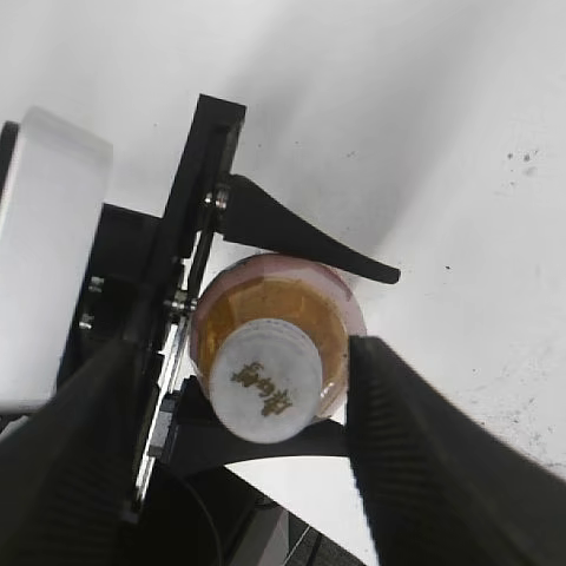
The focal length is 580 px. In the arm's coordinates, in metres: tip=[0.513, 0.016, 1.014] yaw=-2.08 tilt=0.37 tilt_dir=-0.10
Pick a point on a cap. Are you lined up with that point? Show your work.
Cap: at (269, 382)
Going straight down, the gripper lands at: (257, 348)
Error right in the picture: about 0.003 m
Error up in the picture: about -0.009 m
Picture right, in the arm's axes = (cos(yaw), sin(yaw)) = (cos(-2.08), sin(-2.08)) = (-0.487, -0.873)
Picture up, in the arm's axes = (-sin(yaw), cos(yaw)) = (0.873, -0.487)
Move = error right * picture right + error up * picture up = 0.003 * (-0.487, -0.873) + (-0.009) * (0.873, -0.487) = (-0.009, 0.002) m
Target = tip + move = (0.513, 0.016) + (-0.009, 0.002) = (0.504, 0.018) m
Length of the move = sqrt((-0.009)^2 + 0.002^2) = 0.009 m
Lined up (within 0.02 m)? 0.009 < 0.02, so yes
